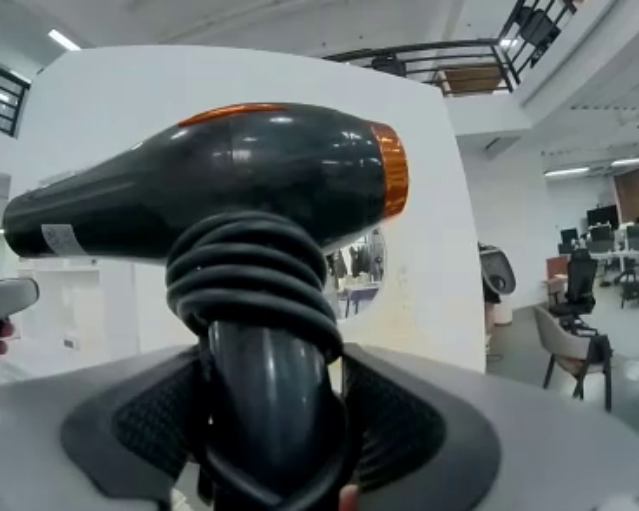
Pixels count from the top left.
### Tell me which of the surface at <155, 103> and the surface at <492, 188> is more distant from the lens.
the surface at <492, 188>

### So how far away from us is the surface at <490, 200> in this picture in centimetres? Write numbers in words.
three hundred sixty-seven centimetres

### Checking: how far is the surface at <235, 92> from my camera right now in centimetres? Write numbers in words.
one hundred thirty-three centimetres

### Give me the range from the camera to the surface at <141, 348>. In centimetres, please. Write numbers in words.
one hundred forty-one centimetres

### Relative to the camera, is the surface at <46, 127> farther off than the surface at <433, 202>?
yes

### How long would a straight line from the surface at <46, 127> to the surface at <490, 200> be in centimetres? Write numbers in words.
five hundred seventy-nine centimetres

